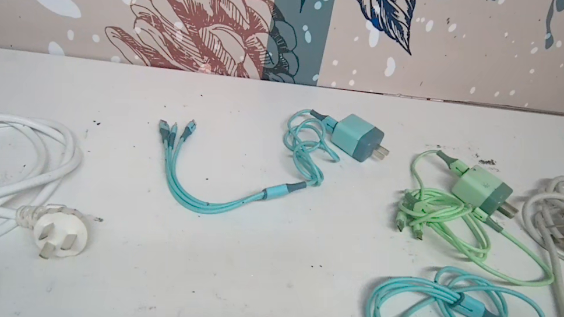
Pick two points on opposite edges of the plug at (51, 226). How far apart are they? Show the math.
Physical size: about 3.3 cm
Edges: (51, 204), (53, 255)
Apparent size = sqrt((53 - 51)^2 + (255 - 204)^2) = 51 px
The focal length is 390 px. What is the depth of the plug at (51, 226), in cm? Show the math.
Distance from the camera = focal length * physical size / apparent size = 390 * 3.3 / 51 = 25.2 cm
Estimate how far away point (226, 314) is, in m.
0.274
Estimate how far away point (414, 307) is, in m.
0.309
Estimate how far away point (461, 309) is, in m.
0.309
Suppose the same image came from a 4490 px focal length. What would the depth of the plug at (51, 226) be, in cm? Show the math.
Distance from the camera = focal length * physical size / apparent size = 4490 * 3.3 / 51 = 290.5 cm
